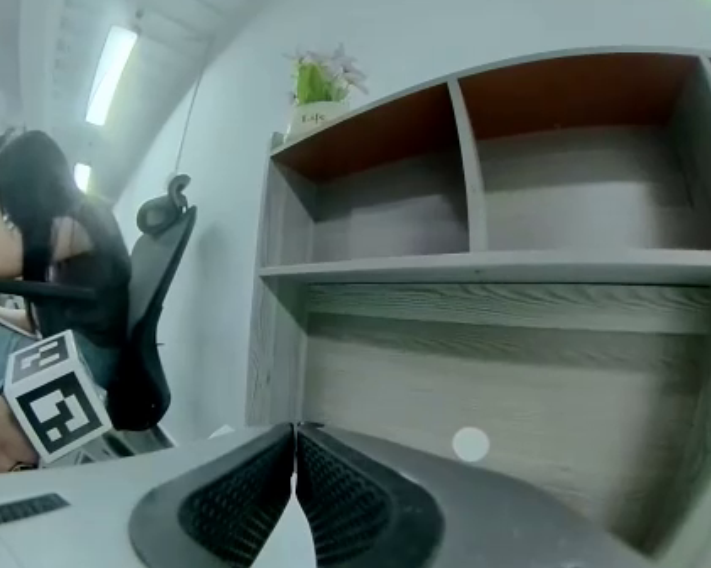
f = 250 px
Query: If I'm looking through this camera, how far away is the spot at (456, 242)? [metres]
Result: 0.368
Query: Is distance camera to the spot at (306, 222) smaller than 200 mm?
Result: no
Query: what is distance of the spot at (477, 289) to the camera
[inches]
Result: 13.3
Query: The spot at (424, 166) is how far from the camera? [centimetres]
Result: 40.4
